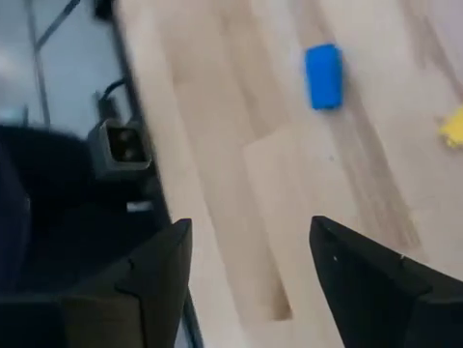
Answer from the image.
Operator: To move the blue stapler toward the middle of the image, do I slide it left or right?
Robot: left
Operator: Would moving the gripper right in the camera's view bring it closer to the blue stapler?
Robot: yes
